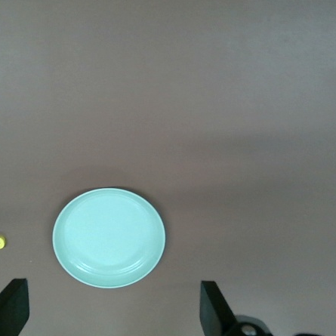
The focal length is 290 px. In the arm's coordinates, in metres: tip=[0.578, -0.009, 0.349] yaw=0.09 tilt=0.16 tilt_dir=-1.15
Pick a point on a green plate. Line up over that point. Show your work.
Green plate: at (109, 237)
Where the gripper would land: (117, 161)
Error right in the picture ≈ -0.017 m
Error up in the picture ≈ -0.141 m
Picture right, in the arm's axes = (cos(yaw), sin(yaw)) = (cos(0.09), sin(0.09)) = (0.996, 0.090)
Picture up, in the arm's axes = (-sin(yaw), cos(yaw)) = (-0.090, 0.996)
Move = error right × picture right + error up × picture up = -0.017 × (0.996, 0.090) + (-0.141) × (-0.090, 0.996) = (-0.004, -0.142) m
Goal = tip + move = (0.578, -0.009) + (-0.004, -0.142) = (0.574, -0.151) m
Length of the move = √((-0.004)² + (-0.142)²) = 0.142 m
Already lined up (within 0.02 m)? 0.142 ≥ 0.02, so no
